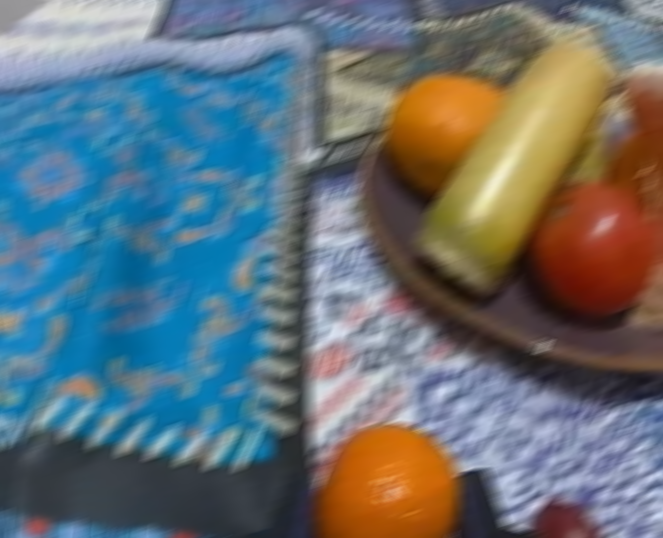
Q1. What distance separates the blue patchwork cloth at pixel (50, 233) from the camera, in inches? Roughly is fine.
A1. It's roughly 9 inches from the lens.

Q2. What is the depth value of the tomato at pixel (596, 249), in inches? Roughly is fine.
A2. Around 7 inches.

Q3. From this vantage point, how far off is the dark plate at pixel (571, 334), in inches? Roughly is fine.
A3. It's about 7 inches away.

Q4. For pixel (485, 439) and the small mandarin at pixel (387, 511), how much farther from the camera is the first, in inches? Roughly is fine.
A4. Around 3 inches, I think.

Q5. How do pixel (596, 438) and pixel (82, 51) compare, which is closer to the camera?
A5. Pixel (596, 438) is closest.

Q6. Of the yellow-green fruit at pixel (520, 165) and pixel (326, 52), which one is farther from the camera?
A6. It's pixel (326, 52).

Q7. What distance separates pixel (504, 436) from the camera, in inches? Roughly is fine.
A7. Roughly 7 inches from the viewpoint.

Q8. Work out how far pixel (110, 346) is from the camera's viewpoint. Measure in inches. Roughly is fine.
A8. Pixel (110, 346) sits about 7 inches away.

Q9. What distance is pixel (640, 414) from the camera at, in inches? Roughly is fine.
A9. 7 inches, roughly.

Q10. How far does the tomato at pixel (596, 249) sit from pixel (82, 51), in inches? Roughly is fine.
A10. I'd say 14 inches.

